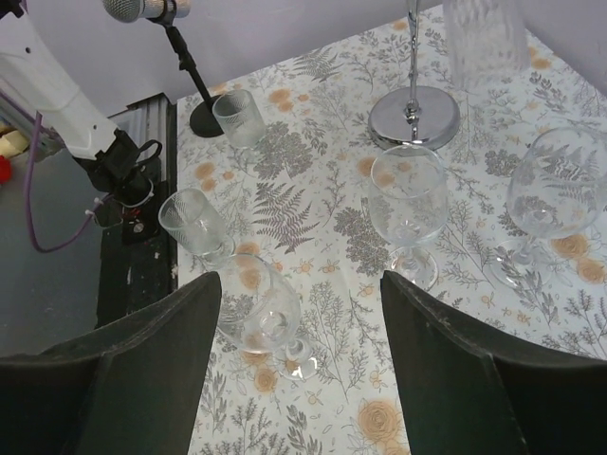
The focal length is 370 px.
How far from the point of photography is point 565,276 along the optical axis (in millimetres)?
433

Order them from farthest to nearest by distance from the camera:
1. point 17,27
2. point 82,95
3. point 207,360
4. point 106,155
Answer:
1. point 106,155
2. point 82,95
3. point 17,27
4. point 207,360

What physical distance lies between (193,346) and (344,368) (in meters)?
0.360

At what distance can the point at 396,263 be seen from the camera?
49.3 centimetres

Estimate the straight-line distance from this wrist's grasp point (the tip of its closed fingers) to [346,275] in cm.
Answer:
36.2

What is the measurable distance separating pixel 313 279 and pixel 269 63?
22.81 inches

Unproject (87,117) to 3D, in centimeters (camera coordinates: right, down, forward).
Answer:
(-30.6, -16.2, 52.3)

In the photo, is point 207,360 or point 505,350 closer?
point 505,350

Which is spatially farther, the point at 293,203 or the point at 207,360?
the point at 293,203

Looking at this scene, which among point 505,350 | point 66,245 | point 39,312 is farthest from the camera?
point 66,245

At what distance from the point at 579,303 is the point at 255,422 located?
39.3cm

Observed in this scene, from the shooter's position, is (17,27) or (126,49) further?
(126,49)

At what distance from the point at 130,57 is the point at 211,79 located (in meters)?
0.172

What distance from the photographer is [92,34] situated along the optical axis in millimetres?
737

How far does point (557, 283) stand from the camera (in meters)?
0.431

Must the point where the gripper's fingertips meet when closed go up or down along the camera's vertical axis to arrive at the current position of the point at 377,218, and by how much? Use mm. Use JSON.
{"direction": "up", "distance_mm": 32}

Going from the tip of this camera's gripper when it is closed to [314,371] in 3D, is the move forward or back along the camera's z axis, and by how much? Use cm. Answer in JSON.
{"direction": "forward", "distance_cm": 29.7}

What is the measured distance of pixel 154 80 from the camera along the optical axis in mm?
834

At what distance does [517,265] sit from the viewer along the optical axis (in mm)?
450

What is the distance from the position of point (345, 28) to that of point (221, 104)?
403 millimetres

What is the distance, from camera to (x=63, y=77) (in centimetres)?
47.8

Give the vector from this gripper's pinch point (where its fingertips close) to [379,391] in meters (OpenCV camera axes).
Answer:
(0.087, 0.160, 0.268)

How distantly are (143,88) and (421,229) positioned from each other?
2.503ft

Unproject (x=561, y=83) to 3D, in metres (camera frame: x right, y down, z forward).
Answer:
(0.413, -0.238, 0.592)

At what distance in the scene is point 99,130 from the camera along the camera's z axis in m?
0.544

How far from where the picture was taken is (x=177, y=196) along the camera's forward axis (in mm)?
510

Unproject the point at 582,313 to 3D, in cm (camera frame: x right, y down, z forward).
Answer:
(30.9, 9.1, 40.8)
